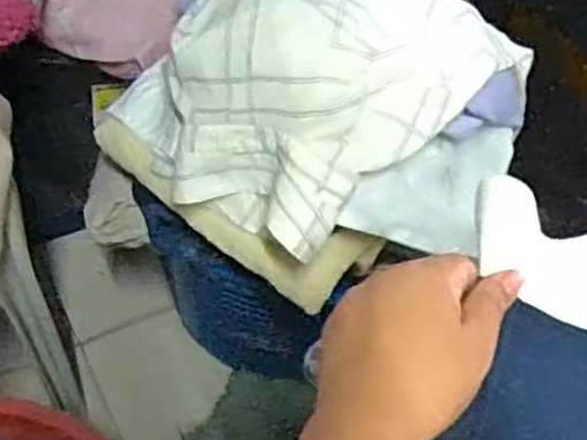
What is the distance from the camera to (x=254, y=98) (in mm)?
685

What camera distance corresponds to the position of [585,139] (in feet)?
4.23

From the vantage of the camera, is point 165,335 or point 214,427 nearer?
point 214,427

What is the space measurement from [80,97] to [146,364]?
0.42m

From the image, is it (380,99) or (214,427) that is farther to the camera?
(214,427)

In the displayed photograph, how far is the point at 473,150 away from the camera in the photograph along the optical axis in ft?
2.61

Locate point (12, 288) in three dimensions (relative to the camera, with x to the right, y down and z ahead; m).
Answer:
(-0.315, 0.076, 0.822)

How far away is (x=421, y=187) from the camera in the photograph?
0.75 m

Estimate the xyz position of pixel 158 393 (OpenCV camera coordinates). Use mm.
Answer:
(-202, 259, 1116)

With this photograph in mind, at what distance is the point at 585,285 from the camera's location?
0.38 metres

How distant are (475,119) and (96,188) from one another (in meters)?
0.47

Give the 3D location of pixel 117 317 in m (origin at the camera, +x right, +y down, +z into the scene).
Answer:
(-0.283, 0.156, 1.188)

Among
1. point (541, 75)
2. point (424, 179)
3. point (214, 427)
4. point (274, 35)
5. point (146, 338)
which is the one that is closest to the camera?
point (274, 35)

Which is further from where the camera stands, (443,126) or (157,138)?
(157,138)

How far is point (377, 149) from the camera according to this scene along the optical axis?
2.246 ft

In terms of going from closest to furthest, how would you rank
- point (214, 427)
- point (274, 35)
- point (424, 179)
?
point (274, 35), point (424, 179), point (214, 427)

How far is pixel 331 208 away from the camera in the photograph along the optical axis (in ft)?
2.25

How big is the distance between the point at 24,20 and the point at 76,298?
19.64 inches

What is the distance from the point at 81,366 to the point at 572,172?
887 millimetres

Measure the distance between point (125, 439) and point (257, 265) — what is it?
415mm

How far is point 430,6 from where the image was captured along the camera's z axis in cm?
73.5

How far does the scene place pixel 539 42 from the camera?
1.28 meters

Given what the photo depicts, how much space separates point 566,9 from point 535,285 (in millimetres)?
992
